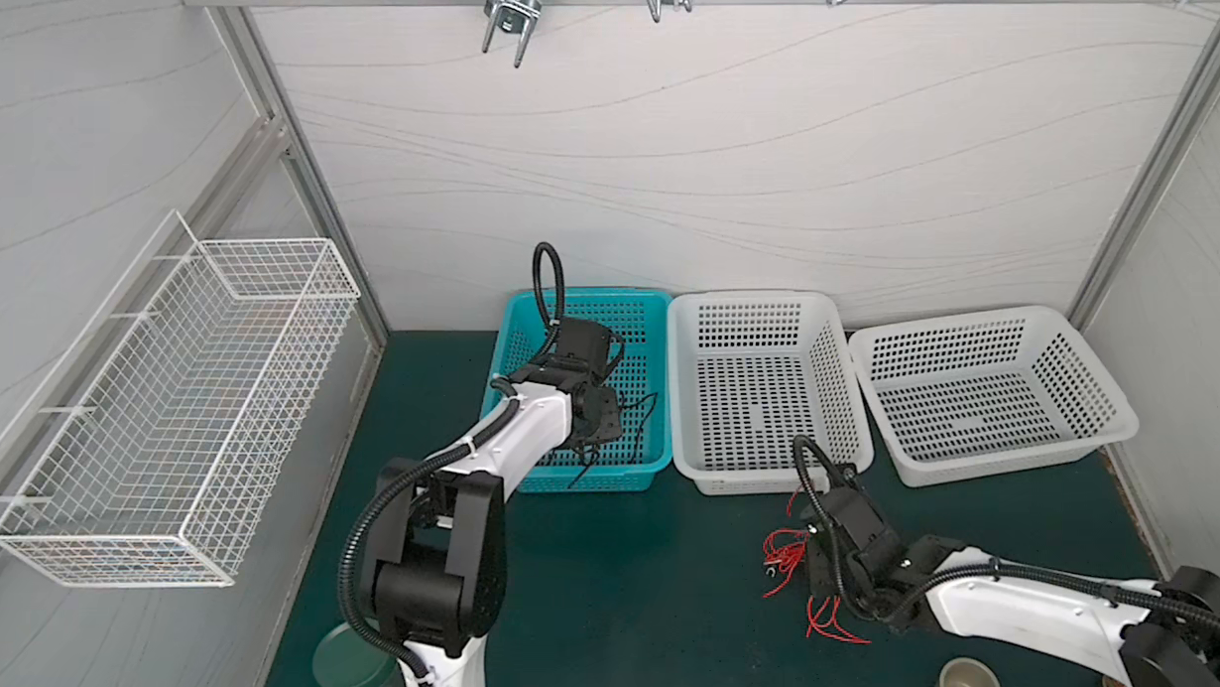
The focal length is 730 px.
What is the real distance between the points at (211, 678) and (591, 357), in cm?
56.7
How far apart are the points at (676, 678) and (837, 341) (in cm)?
54.5
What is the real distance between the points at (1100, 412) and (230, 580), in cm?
106.8
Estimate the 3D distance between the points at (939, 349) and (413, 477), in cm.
78.3
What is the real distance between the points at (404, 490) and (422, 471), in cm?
2.4
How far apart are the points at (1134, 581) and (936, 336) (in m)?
0.582
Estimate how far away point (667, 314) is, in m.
1.131
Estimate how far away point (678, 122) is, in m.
0.948
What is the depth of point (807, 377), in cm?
117.8
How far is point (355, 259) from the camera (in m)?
1.141
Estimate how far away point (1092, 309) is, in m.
1.208
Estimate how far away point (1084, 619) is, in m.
0.513
